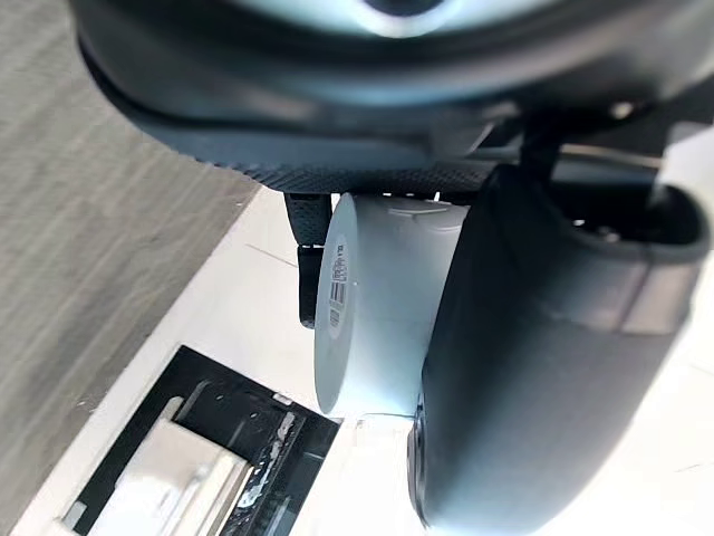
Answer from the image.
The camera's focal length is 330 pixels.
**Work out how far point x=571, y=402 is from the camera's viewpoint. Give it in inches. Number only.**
1.9

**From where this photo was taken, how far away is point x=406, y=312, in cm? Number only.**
7.6

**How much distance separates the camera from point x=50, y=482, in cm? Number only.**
97.3

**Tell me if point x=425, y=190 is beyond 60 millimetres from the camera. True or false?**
True

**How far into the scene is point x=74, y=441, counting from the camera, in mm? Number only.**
1024

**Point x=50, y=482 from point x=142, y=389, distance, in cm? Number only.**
35.5

